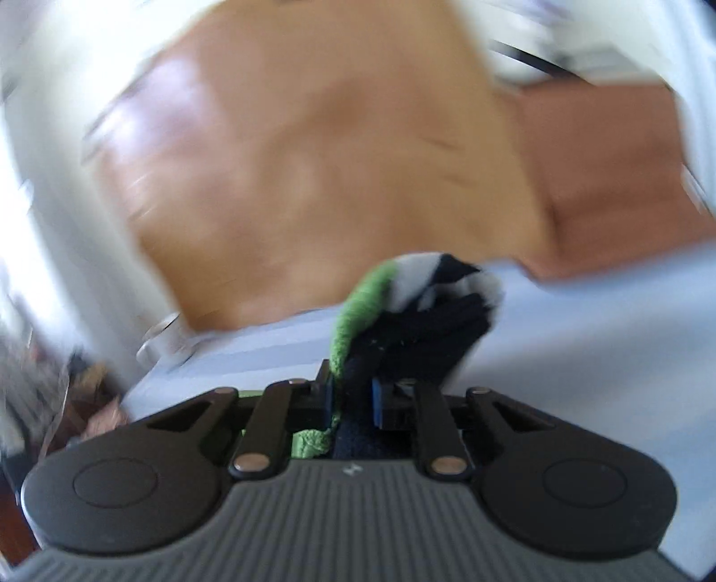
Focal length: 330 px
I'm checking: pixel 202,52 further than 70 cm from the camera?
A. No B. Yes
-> A.
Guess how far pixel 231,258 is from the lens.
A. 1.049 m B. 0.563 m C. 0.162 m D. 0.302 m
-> B.
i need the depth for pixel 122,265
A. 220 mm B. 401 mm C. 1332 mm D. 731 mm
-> D.
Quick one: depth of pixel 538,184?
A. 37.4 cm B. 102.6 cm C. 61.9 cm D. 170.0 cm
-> A.
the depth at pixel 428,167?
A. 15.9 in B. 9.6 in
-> A.
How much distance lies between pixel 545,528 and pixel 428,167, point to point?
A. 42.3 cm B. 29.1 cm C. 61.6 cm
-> A.
